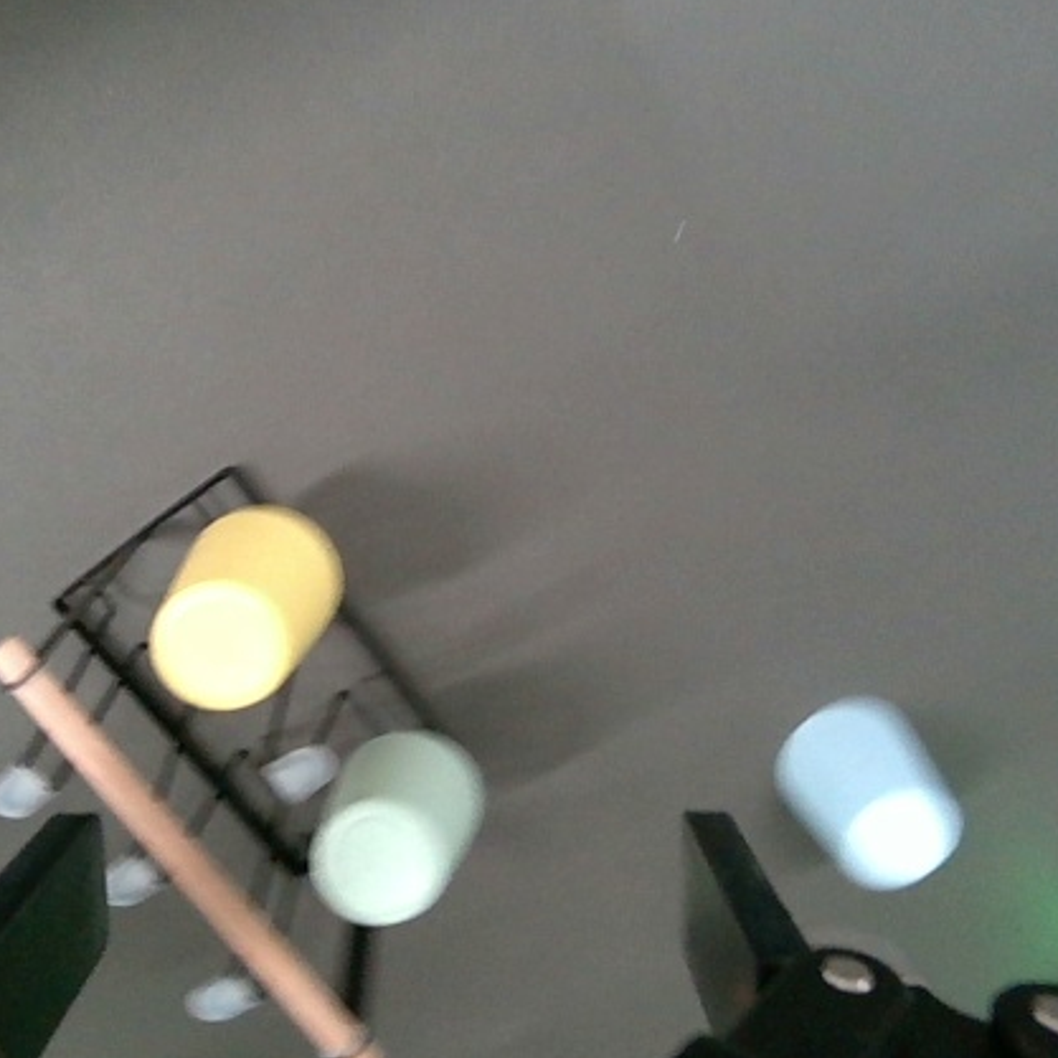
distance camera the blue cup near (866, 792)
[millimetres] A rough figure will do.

approximately 512 mm

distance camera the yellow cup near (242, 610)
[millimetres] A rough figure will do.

approximately 395 mm

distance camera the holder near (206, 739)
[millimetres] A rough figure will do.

approximately 585 mm

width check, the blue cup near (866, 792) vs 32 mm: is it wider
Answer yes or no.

yes

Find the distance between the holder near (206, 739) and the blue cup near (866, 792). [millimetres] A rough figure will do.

approximately 370 mm

